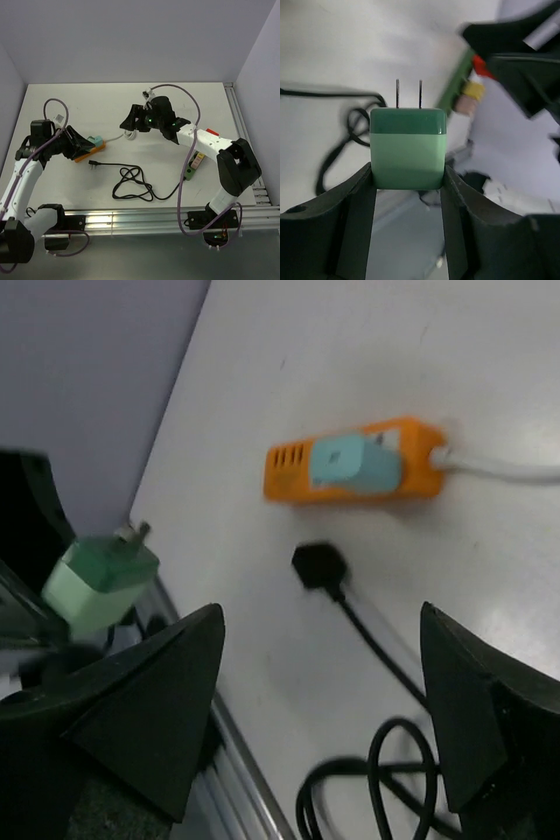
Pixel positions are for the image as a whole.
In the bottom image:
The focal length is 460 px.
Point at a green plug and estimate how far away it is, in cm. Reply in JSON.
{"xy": [99, 581], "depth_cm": 20.7}
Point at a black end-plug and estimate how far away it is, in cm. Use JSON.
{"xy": [318, 566], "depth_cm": 34.9}
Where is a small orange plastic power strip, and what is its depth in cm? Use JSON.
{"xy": [421, 462], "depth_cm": 29.3}
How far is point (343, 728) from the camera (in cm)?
35.1
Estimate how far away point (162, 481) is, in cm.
61.4
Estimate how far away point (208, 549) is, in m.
0.516
